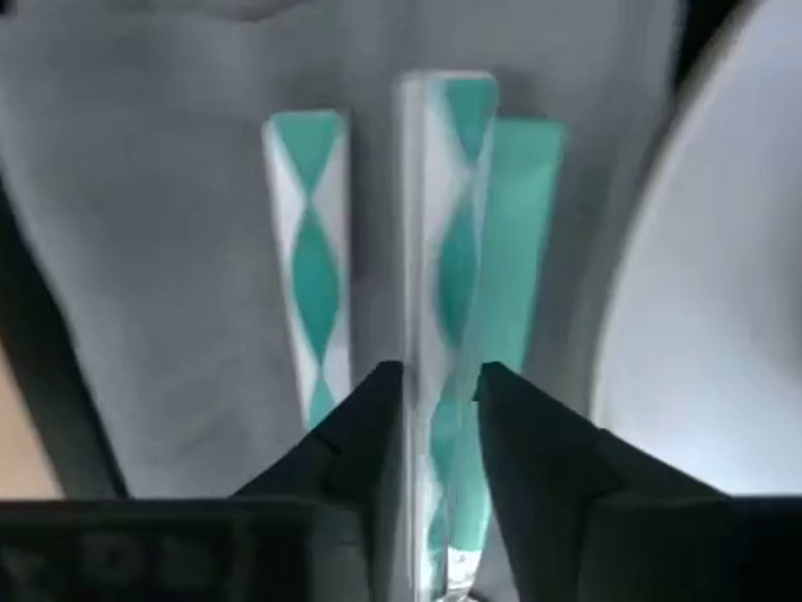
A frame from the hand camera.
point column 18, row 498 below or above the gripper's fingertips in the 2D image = below
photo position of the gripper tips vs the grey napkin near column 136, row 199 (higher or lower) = lower
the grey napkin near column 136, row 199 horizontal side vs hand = left
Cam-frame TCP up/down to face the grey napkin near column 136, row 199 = up
